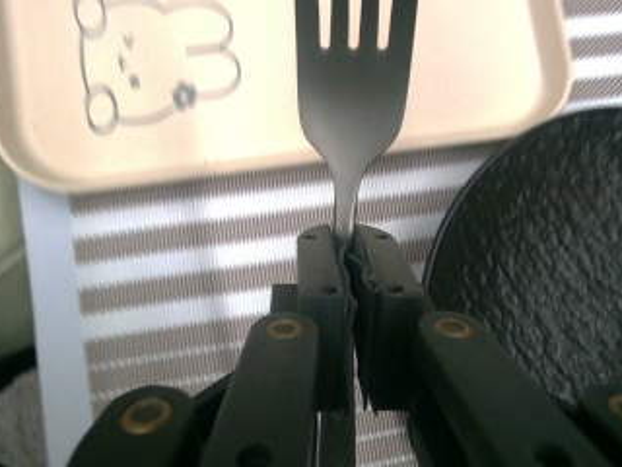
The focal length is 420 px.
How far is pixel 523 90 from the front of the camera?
0.714 feet

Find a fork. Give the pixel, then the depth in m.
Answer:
(354,88), 0.093 m

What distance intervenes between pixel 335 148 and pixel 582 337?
179 mm

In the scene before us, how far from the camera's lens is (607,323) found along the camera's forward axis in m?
0.204

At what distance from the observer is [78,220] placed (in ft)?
0.615

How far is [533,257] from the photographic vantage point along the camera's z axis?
0.200 meters

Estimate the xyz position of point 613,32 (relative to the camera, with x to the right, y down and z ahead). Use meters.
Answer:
(0.163, -0.109, 0.229)

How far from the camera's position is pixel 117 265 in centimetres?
18.8

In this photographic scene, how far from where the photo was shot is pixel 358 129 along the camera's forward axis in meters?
0.093

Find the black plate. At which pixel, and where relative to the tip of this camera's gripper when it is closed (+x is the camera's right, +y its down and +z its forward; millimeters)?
(603, 263), offset (135, 8, 94)

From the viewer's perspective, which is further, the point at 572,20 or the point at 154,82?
the point at 572,20

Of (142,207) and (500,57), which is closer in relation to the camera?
(142,207)

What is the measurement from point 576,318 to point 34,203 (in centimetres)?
25.7

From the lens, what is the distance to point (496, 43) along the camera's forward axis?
218 mm

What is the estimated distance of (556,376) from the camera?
19.9 centimetres

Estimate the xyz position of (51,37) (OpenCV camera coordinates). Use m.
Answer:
(-0.120, -0.091, 0.192)

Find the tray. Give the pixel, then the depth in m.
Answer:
[282, 146], 0.201 m

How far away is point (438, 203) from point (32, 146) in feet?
0.626

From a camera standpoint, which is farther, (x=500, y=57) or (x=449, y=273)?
(x=500, y=57)

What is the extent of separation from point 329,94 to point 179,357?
143 millimetres
